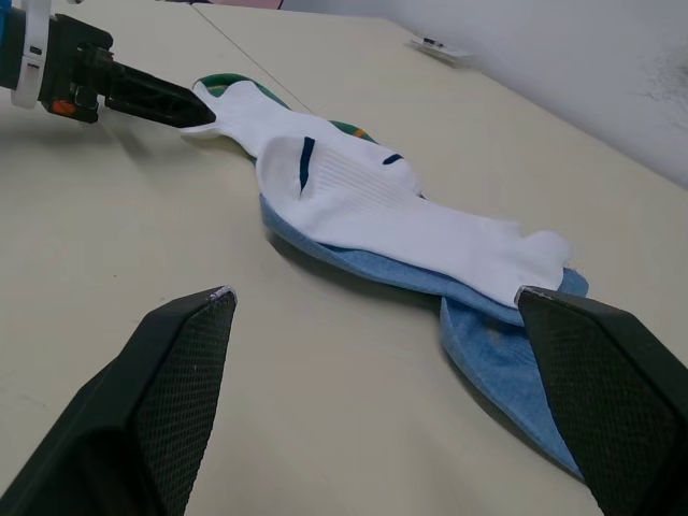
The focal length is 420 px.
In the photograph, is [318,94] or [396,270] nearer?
[396,270]

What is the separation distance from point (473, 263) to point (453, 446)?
0.119 metres

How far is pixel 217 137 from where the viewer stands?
35.1 cm

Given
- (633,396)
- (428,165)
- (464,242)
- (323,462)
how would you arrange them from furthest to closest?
(428,165) → (464,242) → (323,462) → (633,396)

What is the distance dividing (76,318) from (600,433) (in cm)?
20.6

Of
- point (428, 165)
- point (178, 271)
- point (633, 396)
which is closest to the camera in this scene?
point (633, 396)

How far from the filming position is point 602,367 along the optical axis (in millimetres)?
71

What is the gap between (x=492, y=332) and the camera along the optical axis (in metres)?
0.242

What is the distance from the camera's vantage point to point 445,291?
0.793ft

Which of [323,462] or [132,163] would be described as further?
[132,163]

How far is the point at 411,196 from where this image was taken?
316 millimetres

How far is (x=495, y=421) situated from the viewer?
0.205 meters

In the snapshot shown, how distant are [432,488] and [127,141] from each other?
0.302 meters

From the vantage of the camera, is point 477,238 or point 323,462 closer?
point 323,462

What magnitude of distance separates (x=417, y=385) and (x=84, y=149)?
0.883 ft

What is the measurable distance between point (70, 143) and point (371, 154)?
0.720 ft

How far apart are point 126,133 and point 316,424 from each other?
10.38 inches

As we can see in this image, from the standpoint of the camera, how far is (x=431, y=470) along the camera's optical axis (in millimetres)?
179

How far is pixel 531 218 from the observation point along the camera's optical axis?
37.0cm

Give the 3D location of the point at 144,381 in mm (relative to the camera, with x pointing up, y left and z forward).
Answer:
(-18, 29, 61)

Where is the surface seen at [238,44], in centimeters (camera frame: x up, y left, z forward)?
(26.6, 13.2, 53.3)

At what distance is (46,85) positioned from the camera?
0.871 ft

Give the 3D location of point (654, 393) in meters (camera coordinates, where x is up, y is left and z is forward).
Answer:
(-0.020, -0.045, 0.060)
